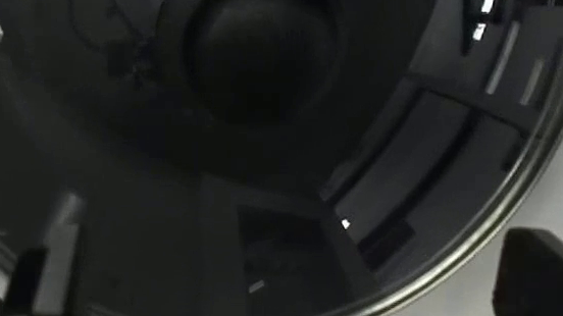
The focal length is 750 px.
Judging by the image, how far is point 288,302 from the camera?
0.993 ft

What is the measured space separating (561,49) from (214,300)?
0.510 ft

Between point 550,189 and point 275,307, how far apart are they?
19.8cm

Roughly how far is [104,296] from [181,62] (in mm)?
116

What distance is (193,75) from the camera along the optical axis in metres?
0.214

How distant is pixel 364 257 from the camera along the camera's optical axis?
1.008 feet

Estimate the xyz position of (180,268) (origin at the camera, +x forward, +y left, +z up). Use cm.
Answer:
(30.2, 4.1, -4.5)

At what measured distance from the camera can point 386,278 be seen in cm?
29.9

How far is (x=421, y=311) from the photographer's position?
17.34 inches

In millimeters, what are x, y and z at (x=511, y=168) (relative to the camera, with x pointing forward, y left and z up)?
(289, -81, -4)

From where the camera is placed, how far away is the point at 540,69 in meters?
0.287

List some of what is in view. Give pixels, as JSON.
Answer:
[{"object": "lid", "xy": [108, 165]}]

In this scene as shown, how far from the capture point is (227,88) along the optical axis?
0.706 ft

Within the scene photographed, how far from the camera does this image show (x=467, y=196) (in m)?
0.296
